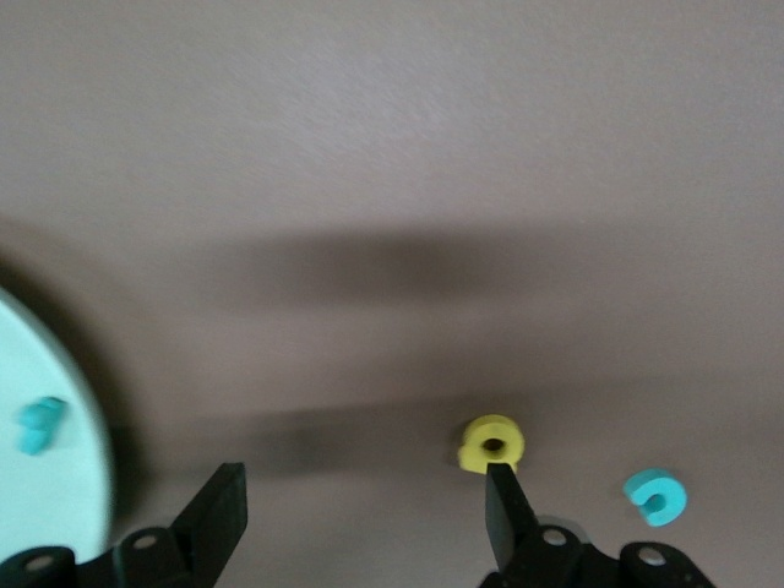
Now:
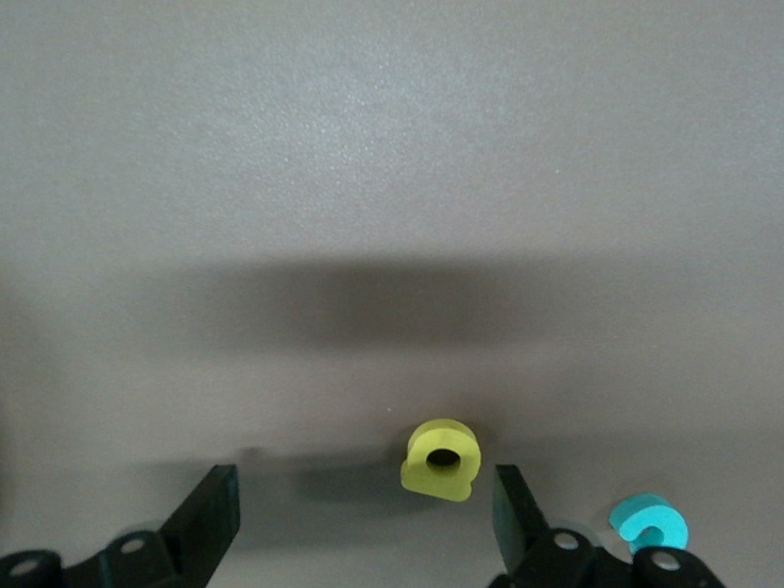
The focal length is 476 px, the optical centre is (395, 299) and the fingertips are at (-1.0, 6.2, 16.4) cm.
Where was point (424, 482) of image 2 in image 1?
[478, 463]
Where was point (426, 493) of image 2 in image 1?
[481, 472]
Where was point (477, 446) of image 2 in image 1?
[520, 435]
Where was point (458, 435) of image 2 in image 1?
[504, 427]
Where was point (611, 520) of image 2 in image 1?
[624, 488]
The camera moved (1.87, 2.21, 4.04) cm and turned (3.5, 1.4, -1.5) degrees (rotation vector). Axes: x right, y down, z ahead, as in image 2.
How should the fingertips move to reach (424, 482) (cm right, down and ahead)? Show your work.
Same point in image 1: (478, 463)
Lens distortion: small
Corrected for the turn = (478, 463) rotated by (-3.5, -1.4, 1.5) degrees = (463, 498)
Disparity in x = 463 - 424 = 39 px
Pixels from centre = 463 - 395 = 68 px
Depth = (focal length * move right - pixels from centre * move ahead) / disparity = (476 * 1.87 - 68 * 4.04) / 39 = (890.12 - 274.72) / 39 = 615.4 / 39 = 15.8 cm
Right of the camera = (x - centre x) * depth / focal length = (424 - 395) * 15.8 / 476 = 1.0 cm
Down from the camera = (y - centre y) * depth / focal length = (482 - 299) * 15.8 / 476 = 6.1 cm
From the fingertips = (right, down, depth) - fingertips = (1.0, 6.1, 15.8) - (-1.0, 6.2, 16.4) = (2.0, -0.1, -0.6) cm
Between the fingers? yes
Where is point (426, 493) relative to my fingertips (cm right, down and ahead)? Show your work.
Same point in image 1: (481, 472)
Lens distortion: small
Corrected for the turn = (481, 472) rotated by (-3.5, -1.4, 1.5) degrees = (466, 507)
Disparity in x = 466 - 426 = 40 px
Pixels from centre = 466 - 395 = 71 px
Depth = (focal length * move right - pixels from centre * move ahead) / disparity = (476 * 1.87 - 71 * 4.04) / 40 = (890.12 - 286.84) / 40 = 603.28 / 40 = 15.1 cm
Right of the camera = (x - centre x) * depth / focal length = (426 - 395) * 15.1 / 476 = 1.0 cm
Down from the camera = (y - centre y) * depth / focal length = (493 - 299) * 15.1 / 476 = 6.2 cm
From the fingertips = (right, down, depth) - fingertips = (1.0, 6.2, 15.1) - (-1.0, 6.2, 16.4) = (2.0, 0.0, -1.3) cm
Between the fingers? maybe
